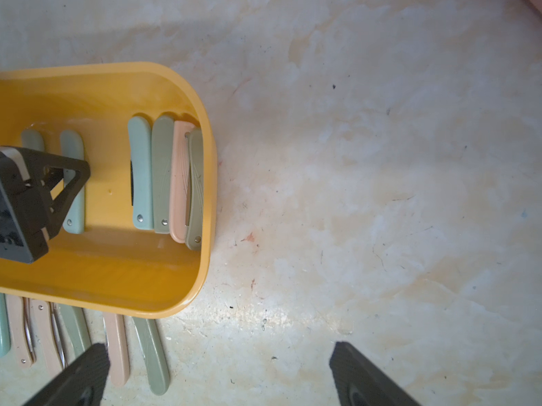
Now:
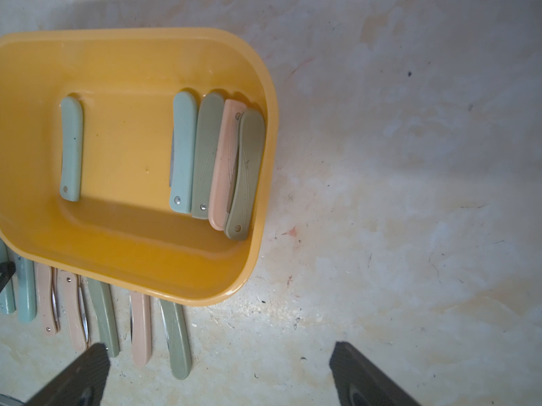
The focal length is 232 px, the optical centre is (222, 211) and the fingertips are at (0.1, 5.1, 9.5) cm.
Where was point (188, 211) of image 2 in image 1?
[151, 227]
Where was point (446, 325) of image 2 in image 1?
[396, 309]
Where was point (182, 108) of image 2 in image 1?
[136, 131]
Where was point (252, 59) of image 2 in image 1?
[182, 87]
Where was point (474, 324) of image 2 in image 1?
[419, 305]
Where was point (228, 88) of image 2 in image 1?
[176, 110]
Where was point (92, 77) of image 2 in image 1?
[51, 109]
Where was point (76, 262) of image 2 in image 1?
[47, 289]
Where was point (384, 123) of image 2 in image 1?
[318, 131]
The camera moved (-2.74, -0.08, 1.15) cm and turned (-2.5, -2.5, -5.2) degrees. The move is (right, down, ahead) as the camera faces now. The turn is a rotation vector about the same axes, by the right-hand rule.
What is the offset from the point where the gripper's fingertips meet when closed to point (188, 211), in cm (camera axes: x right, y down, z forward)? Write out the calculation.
Same point in image 1: (151, 227)
Lens distortion: small
With the camera's turn undone = (151, 227) rotated by (2.5, 2.5, 5.2) degrees = (161, 211)
Shift in x = 161 - 188 = -27 px
Pixels from centre = 161 - 222 = -61 px
Depth = (focal length * move right - pixels from centre * move ahead) / shift = (232 * (-2.74) - (-61) * 1.15) / (-27) = (-635.68 - (-70.15)) / (-27) = -565.53 / (-27) = 20.9 cm
Right of the camera = (x - centre x) * depth / focal length = (188 - 222) * 20.9 / 232 = -3.1 cm
Down from the camera = (y - centre y) * depth / focal length = (211 - 211) * 20.9 / 232 = 0.0 cm
From the fingertips = (right, down, depth) - fingertips = (-3.1, 0.0, 20.9) - (0.1, 5.1, 9.5) = (-3.2, -5.1, 11.4) cm
If I closed now, would that point be between the fingertips? no
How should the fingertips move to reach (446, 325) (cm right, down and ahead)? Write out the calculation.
Same point in image 1: (396, 309)
Lens distortion: small
With the camera's turn undone = (396, 309) rotated by (2.5, 2.5, 5.2) degrees = (399, 316)
Shift in x = 399 - 446 = -47 px
Pixels from centre = 399 - 222 = 177 px
Depth = (focal length * move right - pixels from centre * move ahead) / shift = (232 * (-2.74) - 177 * 1.15) / (-47) = (-635.68 - 203.55) / (-47) = -839.23 / (-47) = 17.9 cm
Right of the camera: about 17.5 cm
Down from the camera: about 8.2 cm
From the fingertips = (right, down, depth) - fingertips = (17.5, 8.2, 17.9) - (0.1, 5.1, 9.5) = (17.4, 3.1, 8.4) cm
If I closed now, would that point be between the fingertips? no
